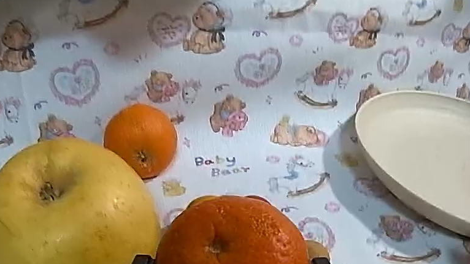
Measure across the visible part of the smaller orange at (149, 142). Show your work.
Real span ≈ 5.0 cm
Edge pixels: (116, 114), (172, 161)
Span in the image = sqrt((172 - 116)^2 + (161 - 114)^2) = 73 px
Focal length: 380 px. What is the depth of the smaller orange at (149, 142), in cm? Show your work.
Depth = focal length * real span / span in the image = 380 * 5.0 / 73 = 26.0 cm
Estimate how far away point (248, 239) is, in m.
0.105
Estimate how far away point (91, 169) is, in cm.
15.1
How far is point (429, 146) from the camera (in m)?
0.287
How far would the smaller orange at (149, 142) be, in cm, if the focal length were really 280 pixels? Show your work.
Depth = focal length * real span / span in the image = 280 * 5.0 / 73 = 19.2 cm
